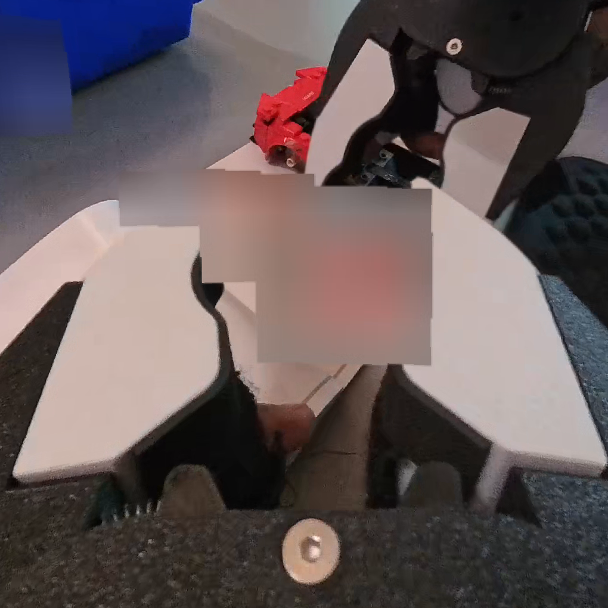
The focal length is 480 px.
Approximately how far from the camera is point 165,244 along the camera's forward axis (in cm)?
10.1

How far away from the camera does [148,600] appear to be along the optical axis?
5.3 cm

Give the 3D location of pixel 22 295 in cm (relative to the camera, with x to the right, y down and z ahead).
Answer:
(-10.6, -0.6, 18.5)

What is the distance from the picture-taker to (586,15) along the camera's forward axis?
14.7cm

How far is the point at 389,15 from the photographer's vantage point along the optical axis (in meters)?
0.181

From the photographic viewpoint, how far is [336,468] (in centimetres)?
18.7

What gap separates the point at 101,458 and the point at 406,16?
7.19 inches

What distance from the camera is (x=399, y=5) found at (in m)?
0.172

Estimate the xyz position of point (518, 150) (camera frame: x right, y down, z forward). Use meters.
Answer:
(0.079, -0.058, 0.168)

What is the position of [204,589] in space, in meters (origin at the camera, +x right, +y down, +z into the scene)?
(-0.010, 0.027, 0.053)

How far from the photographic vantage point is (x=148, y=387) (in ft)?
0.248

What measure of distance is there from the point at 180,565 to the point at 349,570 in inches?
0.68

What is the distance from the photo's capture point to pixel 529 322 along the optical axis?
8.3 centimetres

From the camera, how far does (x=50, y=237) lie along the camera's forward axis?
0.192 m
